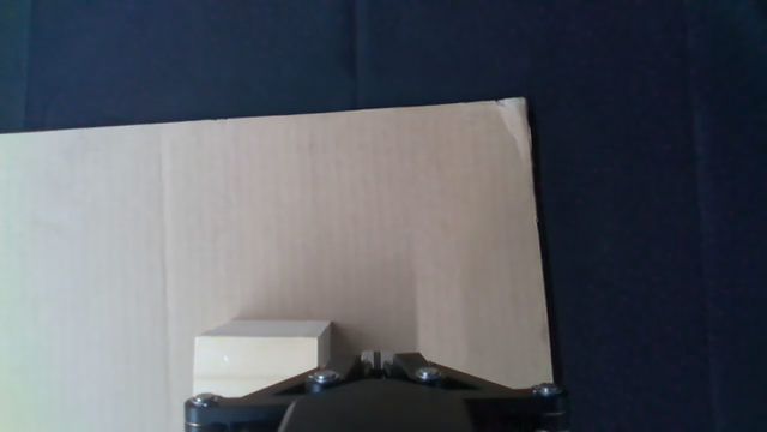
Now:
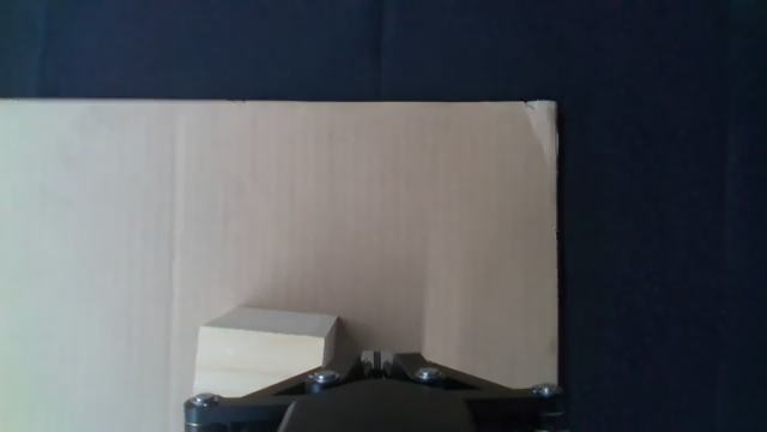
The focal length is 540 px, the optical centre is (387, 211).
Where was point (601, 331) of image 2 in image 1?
[587, 316]
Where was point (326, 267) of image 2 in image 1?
[316, 273]
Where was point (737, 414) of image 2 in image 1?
[727, 388]
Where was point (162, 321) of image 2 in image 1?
[158, 338]
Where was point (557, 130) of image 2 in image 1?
[529, 125]
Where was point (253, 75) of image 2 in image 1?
[233, 93]
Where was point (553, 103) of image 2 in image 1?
[522, 100]
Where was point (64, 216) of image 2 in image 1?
[56, 243]
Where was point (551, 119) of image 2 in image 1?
[522, 115]
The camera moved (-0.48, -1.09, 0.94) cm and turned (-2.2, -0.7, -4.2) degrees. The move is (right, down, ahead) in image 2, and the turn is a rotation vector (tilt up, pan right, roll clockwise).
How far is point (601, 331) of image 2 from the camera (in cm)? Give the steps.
Same point in image 1: (587, 316)
Lens distortion: small
With the camera's turn undone = (587, 316) rotated by (2.2, 0.7, 4.2) degrees = (586, 310)
Disparity in y = 310 - 331 = -21 px
Pixels from centre = 310 - 211 = 99 px
Depth = (focal length * move down - pixels from centre * move ahead) / disparity = (540 * (-1.09) - 99 * 0.94) / (-21) = (-588.6 - 93.06) / (-21) = -681.66 / (-21) = 32.5 cm
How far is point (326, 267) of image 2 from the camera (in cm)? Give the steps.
Same point in image 1: (316, 273)
Lens distortion: small
With the camera's turn undone = (316, 273) rotated by (2.2, 0.7, 4.2) degrees = (319, 247)
Disparity in y = 247 - 267 = -20 px
Pixels from centre = 247 - 211 = 36 px
Depth = (focal length * move down - pixels from centre * move ahead) / disparity = (540 * (-1.09) - 36 * 0.94) / (-20) = (-588.6 - 33.84) / (-20) = -622.44 / (-20) = 31.1 cm
